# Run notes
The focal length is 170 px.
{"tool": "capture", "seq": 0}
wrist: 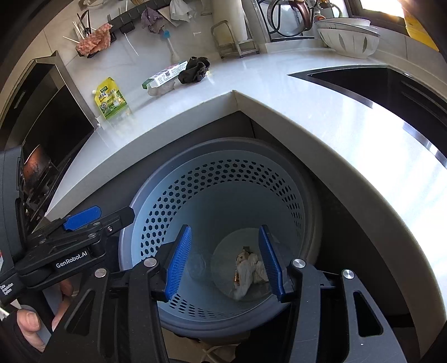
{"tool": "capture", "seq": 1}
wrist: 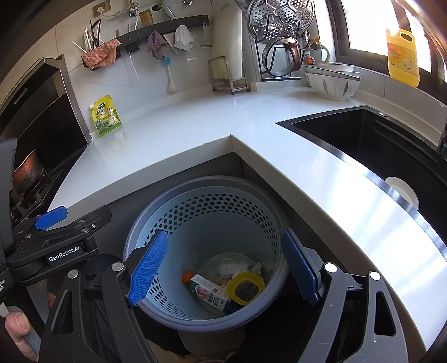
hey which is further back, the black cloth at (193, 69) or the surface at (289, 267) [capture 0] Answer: The black cloth at (193, 69).
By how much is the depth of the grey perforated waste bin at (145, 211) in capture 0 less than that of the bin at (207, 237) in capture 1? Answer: 0.16m.
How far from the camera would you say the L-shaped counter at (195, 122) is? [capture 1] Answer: 0.40m.
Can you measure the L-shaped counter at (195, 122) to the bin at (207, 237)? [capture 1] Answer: 0.29m.
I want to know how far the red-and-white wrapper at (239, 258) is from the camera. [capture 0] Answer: 0.37m.
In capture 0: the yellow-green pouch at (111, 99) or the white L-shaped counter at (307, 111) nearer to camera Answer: The white L-shaped counter.
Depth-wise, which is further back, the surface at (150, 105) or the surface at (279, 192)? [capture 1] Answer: The surface at (150, 105).
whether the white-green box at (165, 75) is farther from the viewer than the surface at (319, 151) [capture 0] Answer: Yes.
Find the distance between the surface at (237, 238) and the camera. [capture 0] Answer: 0.43m.
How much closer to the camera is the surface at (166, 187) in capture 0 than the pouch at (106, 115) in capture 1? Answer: 0.32m.
